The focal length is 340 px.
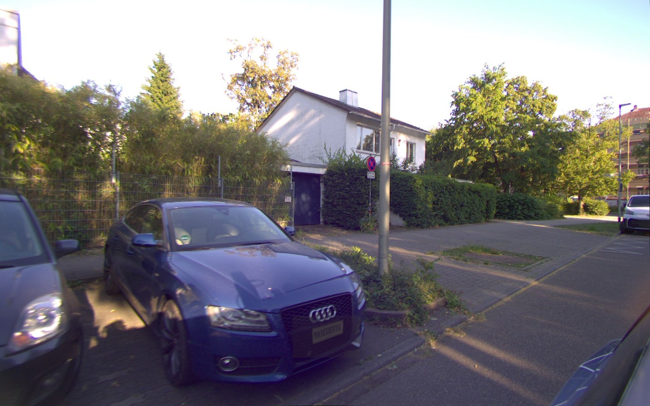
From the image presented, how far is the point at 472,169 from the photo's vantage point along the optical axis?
28.8 metres

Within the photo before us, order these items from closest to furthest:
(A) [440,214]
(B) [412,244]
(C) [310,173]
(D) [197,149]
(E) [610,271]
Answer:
(E) [610,271], (D) [197,149], (B) [412,244], (C) [310,173], (A) [440,214]

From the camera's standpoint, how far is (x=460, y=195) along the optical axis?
18.0 meters

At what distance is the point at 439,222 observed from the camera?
1620 centimetres

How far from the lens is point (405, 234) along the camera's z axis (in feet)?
40.7

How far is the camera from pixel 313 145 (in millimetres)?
20532

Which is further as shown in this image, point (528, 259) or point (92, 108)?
point (528, 259)

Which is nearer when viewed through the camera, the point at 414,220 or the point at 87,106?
the point at 87,106

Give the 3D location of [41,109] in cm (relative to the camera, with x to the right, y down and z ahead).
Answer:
(-543, -168, 654)

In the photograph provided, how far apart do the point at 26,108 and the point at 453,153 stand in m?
33.2

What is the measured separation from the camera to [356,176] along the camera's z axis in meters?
13.6

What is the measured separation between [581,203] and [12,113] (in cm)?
4377

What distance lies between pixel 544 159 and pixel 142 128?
26.8m

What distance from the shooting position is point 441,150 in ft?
116

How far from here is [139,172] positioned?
27.0 ft

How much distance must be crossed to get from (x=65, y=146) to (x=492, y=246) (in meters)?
11.1

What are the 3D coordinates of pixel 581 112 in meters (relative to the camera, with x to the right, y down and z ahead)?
(26.07, -8.37, 33.54)

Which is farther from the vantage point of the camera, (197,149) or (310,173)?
(310,173)

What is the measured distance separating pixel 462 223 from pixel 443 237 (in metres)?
6.84

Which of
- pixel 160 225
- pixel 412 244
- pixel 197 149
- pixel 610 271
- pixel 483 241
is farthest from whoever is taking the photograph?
pixel 483 241

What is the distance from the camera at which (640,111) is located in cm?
6318

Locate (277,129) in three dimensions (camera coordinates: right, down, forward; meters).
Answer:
(-3.01, -4.62, 23.31)

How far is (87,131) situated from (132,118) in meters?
0.97
